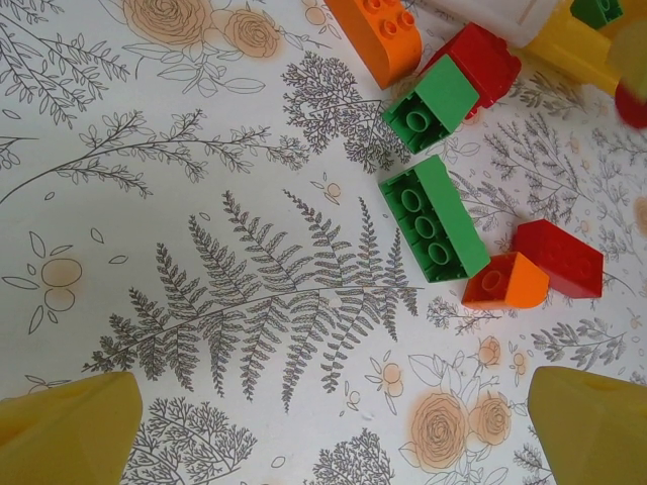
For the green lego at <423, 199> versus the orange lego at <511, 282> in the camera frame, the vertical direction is up.
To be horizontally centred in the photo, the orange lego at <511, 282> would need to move left.
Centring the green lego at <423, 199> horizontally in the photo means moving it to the left.
